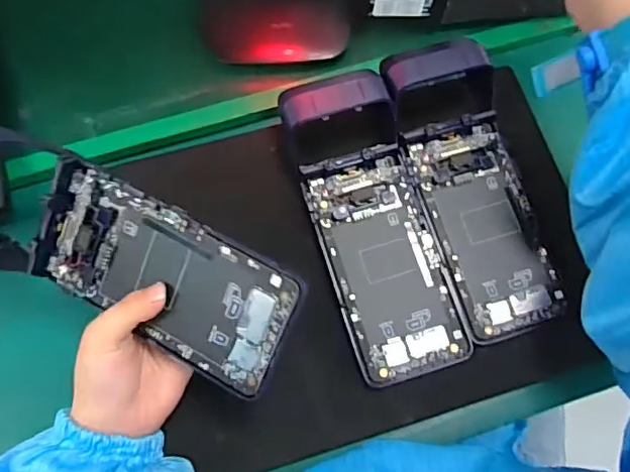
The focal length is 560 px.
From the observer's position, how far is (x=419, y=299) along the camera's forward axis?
15.85 inches

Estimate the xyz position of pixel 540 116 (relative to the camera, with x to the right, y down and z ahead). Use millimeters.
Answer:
(184, -97, 458)

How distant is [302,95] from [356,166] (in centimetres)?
6.7

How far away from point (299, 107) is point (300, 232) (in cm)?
9.2

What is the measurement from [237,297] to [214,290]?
1.4 centimetres

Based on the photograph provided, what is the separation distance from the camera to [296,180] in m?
0.43

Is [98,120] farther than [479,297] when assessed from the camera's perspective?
Yes

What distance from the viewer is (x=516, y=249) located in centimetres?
41.7

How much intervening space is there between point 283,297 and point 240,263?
30 millimetres

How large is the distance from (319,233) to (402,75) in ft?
0.44

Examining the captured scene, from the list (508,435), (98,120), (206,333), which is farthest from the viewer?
(508,435)

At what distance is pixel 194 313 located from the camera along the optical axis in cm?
31.8

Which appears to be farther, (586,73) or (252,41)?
(252,41)

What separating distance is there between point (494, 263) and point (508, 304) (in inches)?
1.23

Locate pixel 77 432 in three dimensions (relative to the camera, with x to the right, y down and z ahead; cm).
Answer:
(-13.7, 11.3, 32.3)

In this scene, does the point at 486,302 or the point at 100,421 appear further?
the point at 486,302

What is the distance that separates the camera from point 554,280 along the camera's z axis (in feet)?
1.34

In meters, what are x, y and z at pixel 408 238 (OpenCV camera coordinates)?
(0.069, 0.002, 0.415)

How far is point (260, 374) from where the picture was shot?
307 mm

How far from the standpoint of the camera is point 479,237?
1.370 ft

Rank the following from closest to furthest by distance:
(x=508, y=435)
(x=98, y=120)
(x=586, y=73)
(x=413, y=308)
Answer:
(x=586, y=73) < (x=413, y=308) < (x=98, y=120) < (x=508, y=435)

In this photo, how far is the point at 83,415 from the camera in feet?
1.07

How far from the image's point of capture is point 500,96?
1.524 ft
